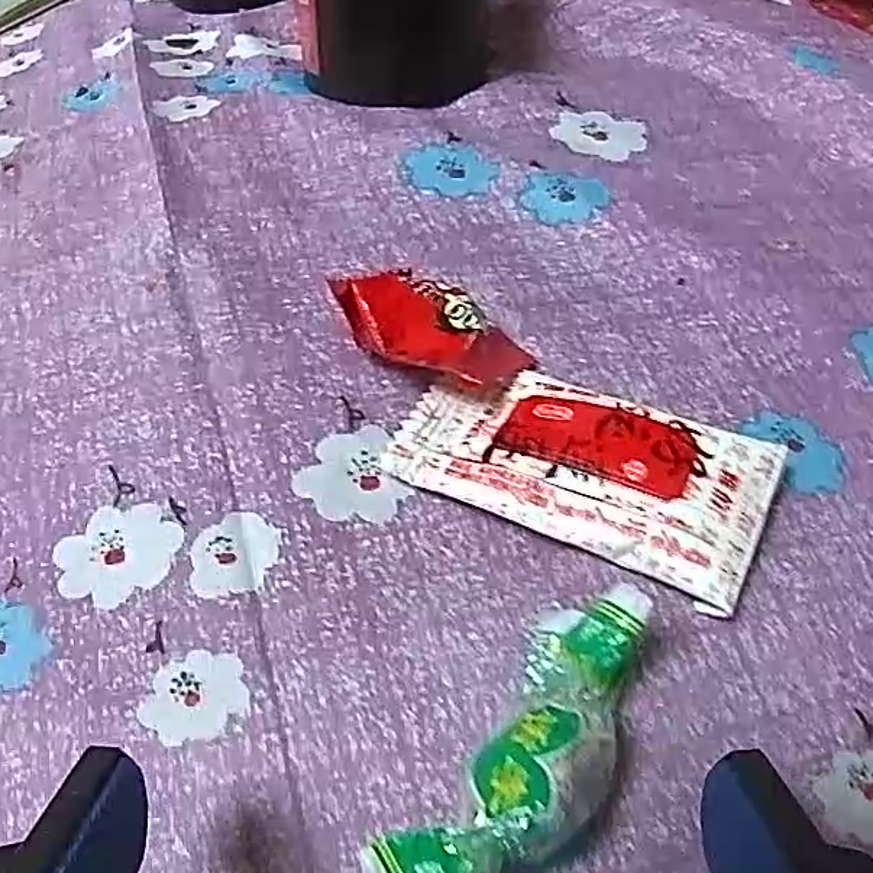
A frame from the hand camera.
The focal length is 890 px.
Q1. The arm sets a ruler down so it separates the small red packet near 408,320 from the green candy near 546,772. Which side of the ruler is the small red packet near 408,320 on in the image, left or right?
A1. left

Q2. If I'm looking into the lens and want the green candy near 546,772 moved next to the small red packet near 408,320, do I move it to my left or right?
A2. right

Q3. Suppose the image is rotated 180 degrees. Which of the small red packet near 408,320 or the green candy near 546,772 would end up nearer the top edge?
A3. the green candy

